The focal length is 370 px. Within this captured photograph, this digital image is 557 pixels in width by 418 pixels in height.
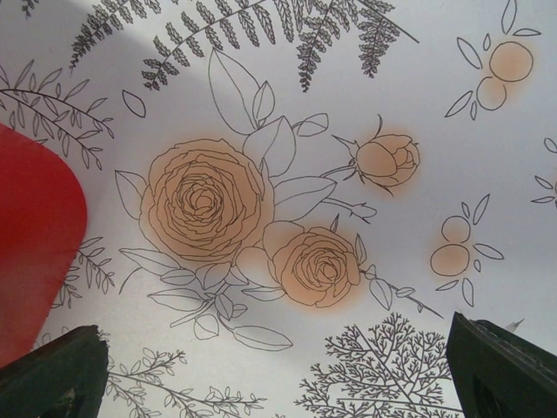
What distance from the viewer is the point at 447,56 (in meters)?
0.108

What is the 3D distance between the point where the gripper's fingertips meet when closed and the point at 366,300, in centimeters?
3.9

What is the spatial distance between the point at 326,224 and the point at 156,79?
6.7cm

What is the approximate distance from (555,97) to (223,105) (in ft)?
0.324

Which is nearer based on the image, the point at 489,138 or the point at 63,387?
the point at 63,387

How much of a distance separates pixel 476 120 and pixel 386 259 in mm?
50

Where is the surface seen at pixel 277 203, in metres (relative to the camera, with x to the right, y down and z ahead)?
(0.000, -0.002, 0.116)

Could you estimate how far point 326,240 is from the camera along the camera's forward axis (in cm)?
11.8

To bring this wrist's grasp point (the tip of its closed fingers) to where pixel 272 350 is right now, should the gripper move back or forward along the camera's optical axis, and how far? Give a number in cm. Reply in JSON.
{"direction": "forward", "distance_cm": 3.1}

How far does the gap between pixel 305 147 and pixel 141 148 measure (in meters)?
0.049

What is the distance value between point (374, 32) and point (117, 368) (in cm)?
13.5

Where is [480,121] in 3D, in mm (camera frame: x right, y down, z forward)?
(61, -26, 112)

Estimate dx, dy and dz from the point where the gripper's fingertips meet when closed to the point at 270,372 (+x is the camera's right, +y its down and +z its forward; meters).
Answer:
(-0.005, 0.021, 0.032)

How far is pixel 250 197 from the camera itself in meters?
0.115

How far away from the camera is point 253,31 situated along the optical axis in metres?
0.106

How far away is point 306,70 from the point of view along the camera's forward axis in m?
0.108

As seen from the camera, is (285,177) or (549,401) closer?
(549,401)

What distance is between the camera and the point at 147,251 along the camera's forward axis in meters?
0.118

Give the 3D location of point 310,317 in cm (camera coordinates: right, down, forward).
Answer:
(1.0, 3.6, 12.3)

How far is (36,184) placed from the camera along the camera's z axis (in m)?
0.098

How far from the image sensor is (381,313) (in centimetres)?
12.3

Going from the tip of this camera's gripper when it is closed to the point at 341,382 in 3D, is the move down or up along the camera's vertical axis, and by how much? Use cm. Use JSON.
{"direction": "down", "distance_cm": 2.5}

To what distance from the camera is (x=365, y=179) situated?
0.376ft

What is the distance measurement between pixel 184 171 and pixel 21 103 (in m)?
0.051
